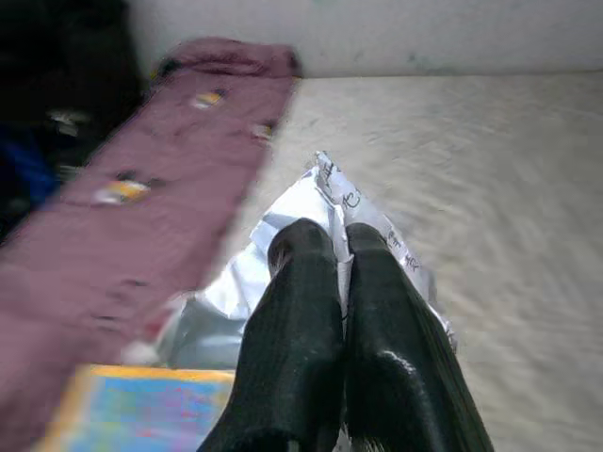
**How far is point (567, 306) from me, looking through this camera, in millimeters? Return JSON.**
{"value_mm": 506}

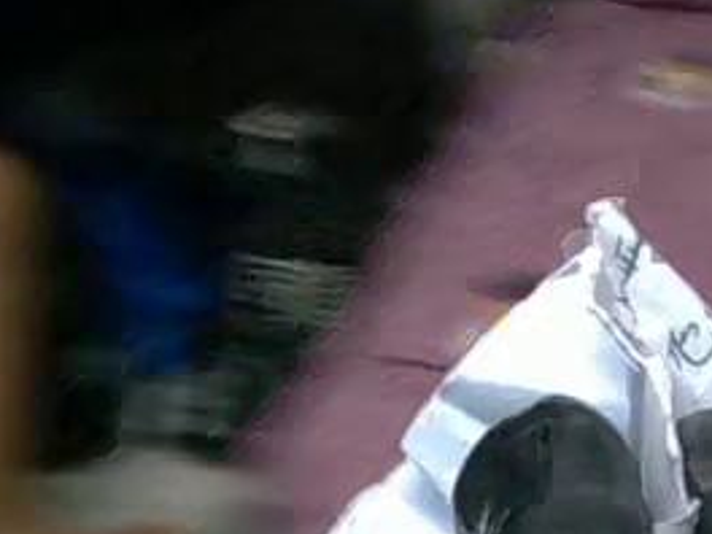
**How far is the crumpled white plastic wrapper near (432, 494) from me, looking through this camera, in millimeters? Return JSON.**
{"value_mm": 110}

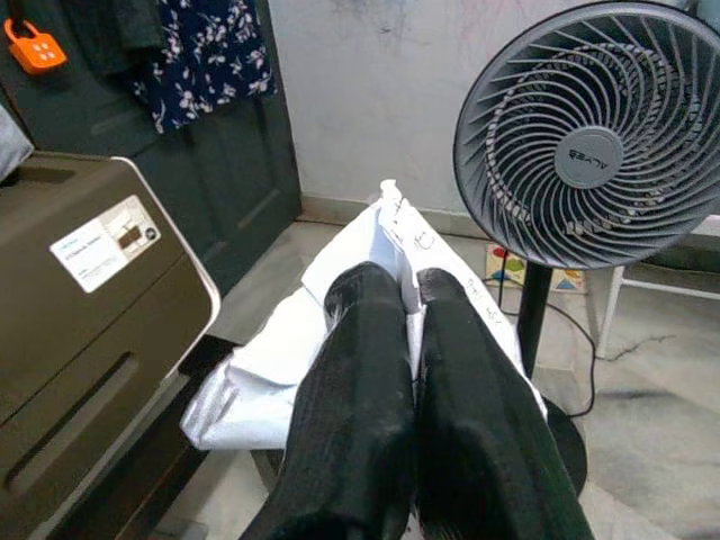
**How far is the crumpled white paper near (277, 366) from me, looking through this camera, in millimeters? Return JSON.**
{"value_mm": 101}

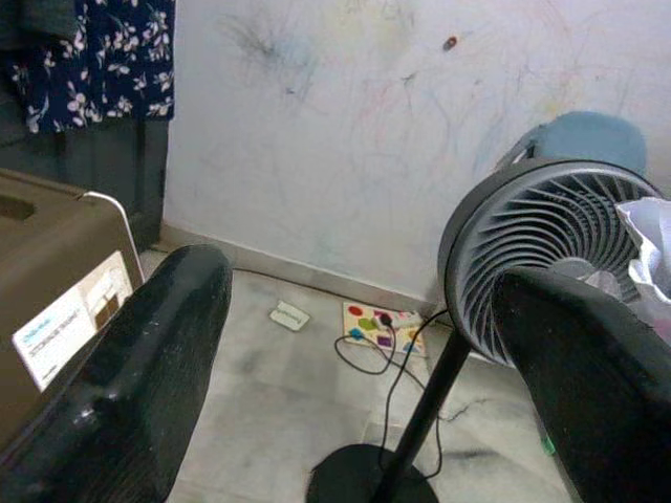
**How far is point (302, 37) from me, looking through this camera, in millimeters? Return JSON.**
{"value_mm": 1092}

